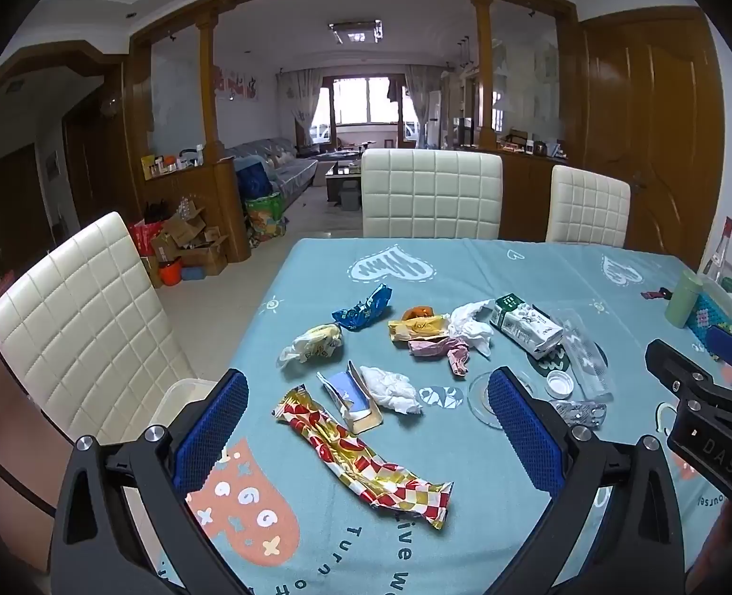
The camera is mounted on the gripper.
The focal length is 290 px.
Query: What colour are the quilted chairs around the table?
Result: Cream or off-white
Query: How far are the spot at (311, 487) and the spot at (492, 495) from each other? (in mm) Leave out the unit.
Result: 168
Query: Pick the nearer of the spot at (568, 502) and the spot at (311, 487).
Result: spot at (568, 502)
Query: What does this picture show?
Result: A robot's grippers reach over a dining table scattered with crumpled wrappers, tissues and other bits of litter, with a living room behind.
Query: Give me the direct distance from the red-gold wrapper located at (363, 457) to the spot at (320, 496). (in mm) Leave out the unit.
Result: 56
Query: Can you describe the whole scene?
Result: A table with a patterned cloth holds crumpled wrappers, tissues, a small carton and clear plastic items, with dark gripper jaws with blue pads in the foreground. Quilted pale chairs stand around the table. Beyond them are wooden pillars, a sofa and a bright window, with cardboard boxes piled on the floor to the left.
